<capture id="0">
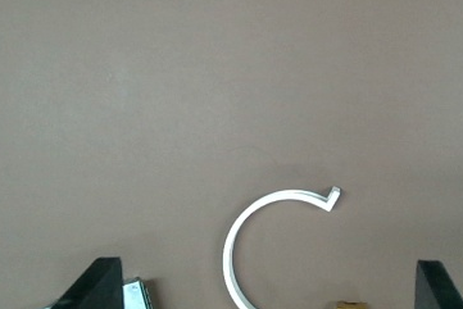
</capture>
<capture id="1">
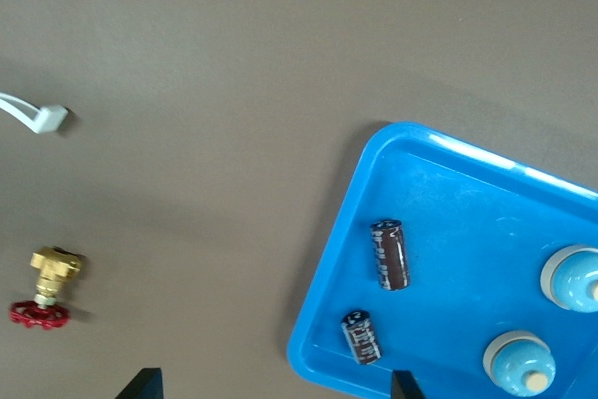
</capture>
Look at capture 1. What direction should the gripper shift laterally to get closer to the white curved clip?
Left
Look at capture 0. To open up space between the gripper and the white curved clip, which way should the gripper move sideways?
Left
